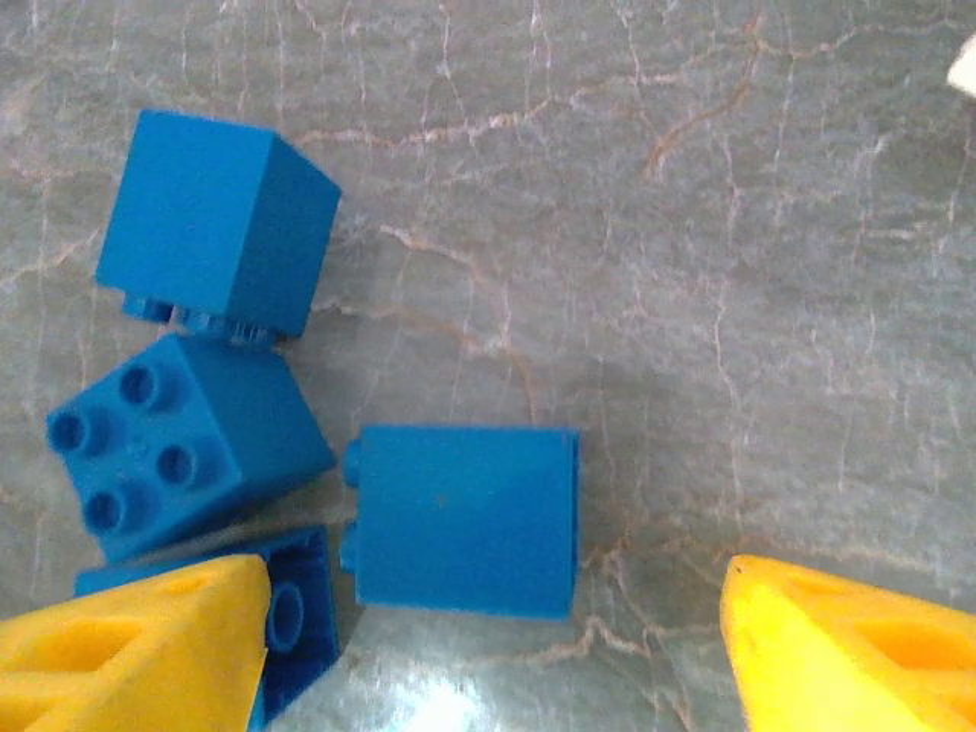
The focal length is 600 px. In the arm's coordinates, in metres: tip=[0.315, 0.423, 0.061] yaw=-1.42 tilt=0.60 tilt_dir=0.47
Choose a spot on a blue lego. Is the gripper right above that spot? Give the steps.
Blue lego: at (465, 522)
Spot straight below the gripper: (506, 573)
Gap right in the image ≈ -0.007 m
Gap up in the image ≈ 0.008 m
Image right, in the arm's axes = (cos(yaw), sin(yaw)) = (cos(-1.42), sin(-1.42)) = (0.150, -0.989)
Image up, in the arm's axes = (-sin(yaw), cos(yaw)) = (0.989, 0.150)
Move = gap right × image right + gap up × image up = -0.007 × (0.150, -0.989) + 0.008 × (0.989, 0.150) = (0.007, 0.008) m
New position = tip + move = (0.315, 0.423) + (0.007, 0.008) = (0.322, 0.431) m
Distance to move = √(0.007² + 0.008²) = 0.011 m
Lined up (within 0.02 m)? 0.011 < 0.02, so yes
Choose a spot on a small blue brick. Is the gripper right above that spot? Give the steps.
Small blue brick: at (199, 433)
Spot straight below the gripper: (506, 573)
Gap right in the image ≈ -0.054 m
Gap up in the image ≈ 0.023 m
Image right, in the arm's axes = (cos(yaw), sin(yaw)) = (cos(-1.42), sin(-1.42)) = (0.150, -0.989)
Image up, in the arm's axes = (-sin(yaw), cos(yaw)) = (0.989, 0.150)
Move = gap right × image right + gap up × image up = -0.054 × (0.150, -0.989) + 0.023 × (0.989, 0.150) = (0.015, 0.057) m
New position = tip + move = (0.315, 0.423) + (0.015, 0.057) = (0.330, 0.480) m
Distance to move = √(0.015² + 0.057²) = 0.059 m
Lined up (within 0.02 m)? 0.059 ≥ 0.02, so no
